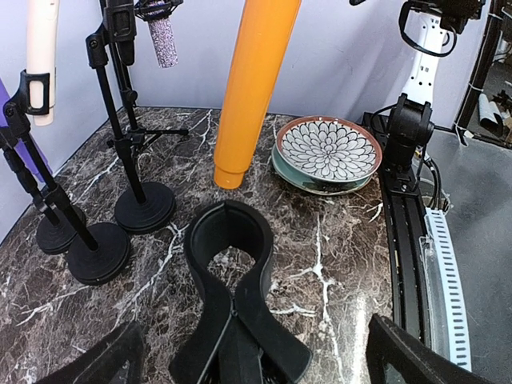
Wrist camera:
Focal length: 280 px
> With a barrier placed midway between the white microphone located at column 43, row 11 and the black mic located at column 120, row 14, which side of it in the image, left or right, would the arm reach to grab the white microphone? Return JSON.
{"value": "left"}
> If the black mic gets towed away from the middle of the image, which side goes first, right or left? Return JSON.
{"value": "left"}
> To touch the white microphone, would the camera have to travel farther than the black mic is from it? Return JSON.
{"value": "no"}
